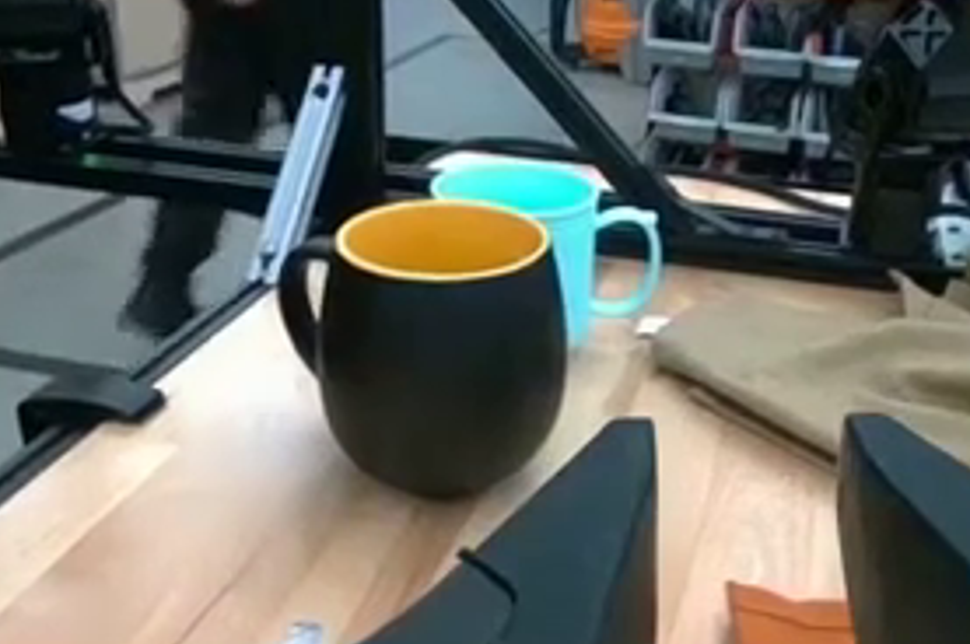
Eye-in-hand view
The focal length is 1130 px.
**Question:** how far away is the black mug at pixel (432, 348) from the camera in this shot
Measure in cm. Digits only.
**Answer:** 43

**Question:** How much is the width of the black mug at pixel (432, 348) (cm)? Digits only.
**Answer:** 10

